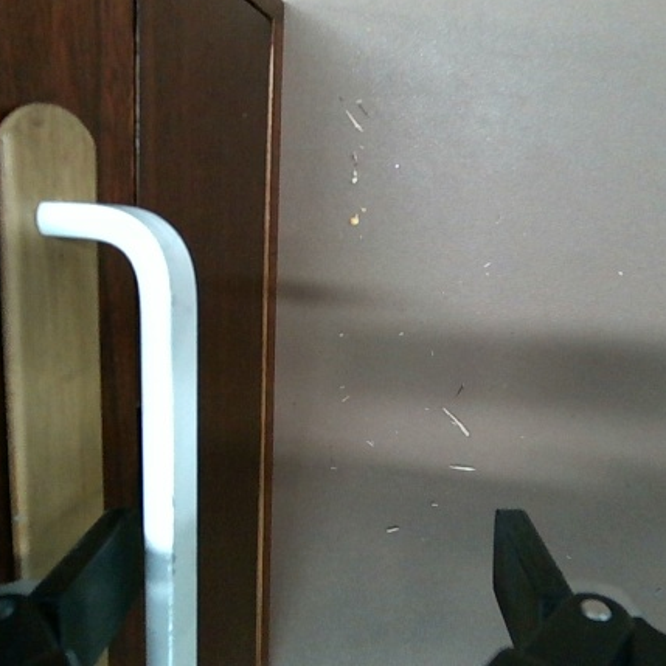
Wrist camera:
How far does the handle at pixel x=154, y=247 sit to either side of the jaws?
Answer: 2.9 cm to the left
